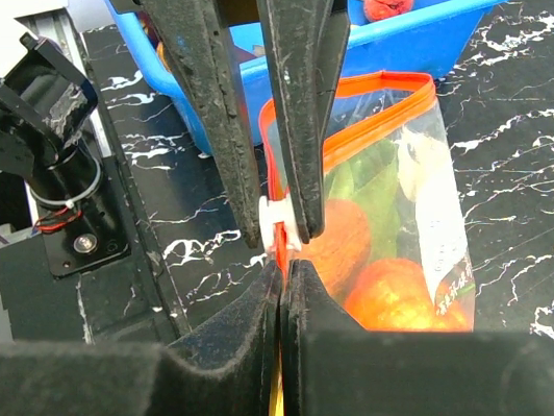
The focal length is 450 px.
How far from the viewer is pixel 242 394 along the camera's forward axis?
0.070 metres

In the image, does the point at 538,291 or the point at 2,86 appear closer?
the point at 2,86

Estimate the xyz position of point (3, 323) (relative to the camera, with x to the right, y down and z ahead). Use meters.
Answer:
(-0.225, 0.096, 0.386)

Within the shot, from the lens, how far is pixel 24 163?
1.212ft

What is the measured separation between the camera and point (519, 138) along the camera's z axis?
19.38 inches

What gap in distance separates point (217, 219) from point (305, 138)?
13.54 inches

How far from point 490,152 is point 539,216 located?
0.089m

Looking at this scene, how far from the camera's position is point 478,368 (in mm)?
31

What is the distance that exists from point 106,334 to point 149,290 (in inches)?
1.91

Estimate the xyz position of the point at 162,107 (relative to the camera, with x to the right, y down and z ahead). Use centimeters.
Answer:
(-12.9, -11.4, 52.9)

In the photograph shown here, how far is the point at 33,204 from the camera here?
0.454 metres

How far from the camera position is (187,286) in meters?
0.401

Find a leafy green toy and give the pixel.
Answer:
(369, 186)

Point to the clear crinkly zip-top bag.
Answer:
(408, 170)

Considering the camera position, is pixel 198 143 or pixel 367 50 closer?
pixel 367 50

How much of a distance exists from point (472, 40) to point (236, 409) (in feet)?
2.127

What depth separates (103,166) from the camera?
18.90 inches

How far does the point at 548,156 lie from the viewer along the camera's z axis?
0.475 metres

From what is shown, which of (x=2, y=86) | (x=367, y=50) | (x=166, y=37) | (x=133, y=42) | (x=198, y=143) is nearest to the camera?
(x=166, y=37)
